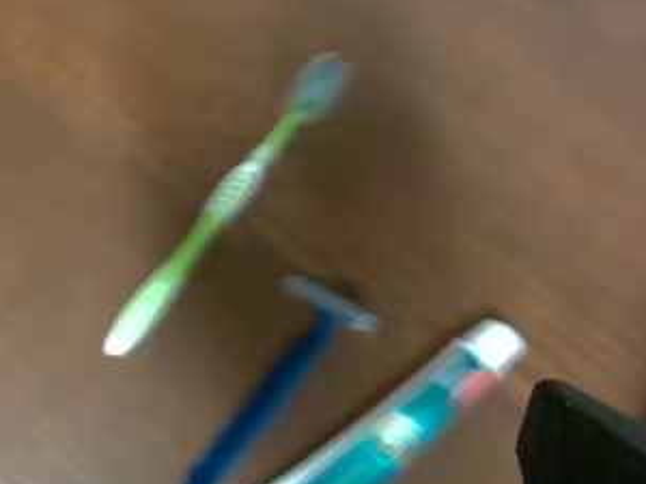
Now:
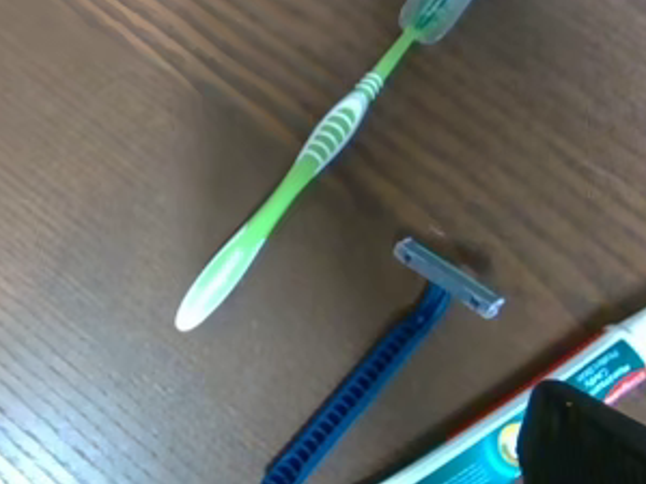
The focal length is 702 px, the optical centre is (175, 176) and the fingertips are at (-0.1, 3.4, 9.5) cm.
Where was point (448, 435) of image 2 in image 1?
[333, 435]
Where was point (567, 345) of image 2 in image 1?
[424, 355]
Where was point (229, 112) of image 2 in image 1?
[151, 177]
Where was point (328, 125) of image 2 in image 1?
[229, 184]
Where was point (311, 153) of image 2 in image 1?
[212, 207]
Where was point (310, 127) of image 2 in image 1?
[212, 186]
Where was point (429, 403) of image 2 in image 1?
[319, 410]
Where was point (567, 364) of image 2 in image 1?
[425, 371]
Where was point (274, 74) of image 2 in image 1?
[188, 147]
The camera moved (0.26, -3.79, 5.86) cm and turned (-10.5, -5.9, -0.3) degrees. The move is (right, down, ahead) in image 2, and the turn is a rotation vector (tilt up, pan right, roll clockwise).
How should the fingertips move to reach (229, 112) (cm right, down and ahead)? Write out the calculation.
In image 1: (151, 177)
Lens distortion: small
Without the rotation = (151, 177) rotated by (10.5, 5.9, 0.3) degrees = (224, 47)
Shift in y = 47 - 112 = -65 px
Pixels from centre = 47 - 176 = -129 px
Depth = (focal length · move down - pixels from centre · move ahead) / shift = (702 · (-3.79) - (-129) · 5.86) / (-65) = (-2660.58 - (-755.94)) / (-65) = -1904.64 / (-65) = 29.3 cm
Right of the camera = (x - centre x) · depth / focal length = (229 - 175) · 29.3 / 702 = 2.3 cm
Down from the camera = (y - centre y) · depth / focal length = (112 - 176) · 29.3 / 702 = -2.7 cm
From the fingertips = (right, down, depth) - fingertips = (2.3, -2.7, 29.3) - (-0.1, 3.4, 9.5) = (2.4, -6.1, 19.8) cm
If I closed now, would that point be between the fingertips? no
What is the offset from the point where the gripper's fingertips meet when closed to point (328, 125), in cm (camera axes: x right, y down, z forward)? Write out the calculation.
In image 1: (229, 184)
Lens distortion: small
Without the rotation = (229, 184) rotated by (10.5, 5.9, 0.3) degrees = (304, 54)
Shift in y = 54 - 125 = -71 px
Pixels from centre = 54 - 176 = -122 px
Depth = (focal length · move down - pixels from centre · move ahead) / shift = (702 · (-3.79) - (-122) · 5.86) / (-71) = (-2660.58 - (-714.92)) / (-71) = -1945.66 / (-71) = 27.4 cm
Right of the camera = (x - centre x) · depth / focal length = (328 - 175) · 27.4 / 702 = 6.0 cm
Down from the camera = (y - centre y) · depth / focal length = (125 - 176) · 27.4 / 702 = -2.0 cm
From the fingertips = (right, down, depth) - fingertips = (6.0, -2.0, 27.4) - (-0.1, 3.4, 9.5) = (6.1, -5.4, 17.9) cm
If I closed now, would that point be between the fingertips? no
